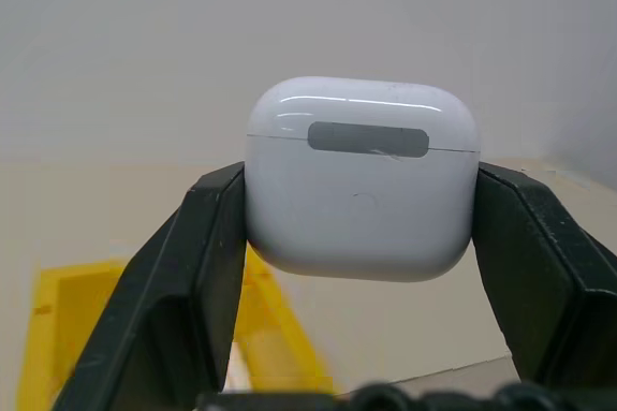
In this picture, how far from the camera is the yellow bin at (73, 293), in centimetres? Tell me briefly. The depth of the yellow bin at (73, 293) is 20.9 cm.
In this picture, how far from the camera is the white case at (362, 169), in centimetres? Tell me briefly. The depth of the white case at (362, 169) is 8.7 cm.
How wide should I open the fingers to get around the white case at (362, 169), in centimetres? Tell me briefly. The white case at (362, 169) is approximately 4.8 cm in width.
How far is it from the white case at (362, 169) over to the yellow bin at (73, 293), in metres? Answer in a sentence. The distance separating the white case at (362, 169) and the yellow bin at (73, 293) is roughly 0.192 m.
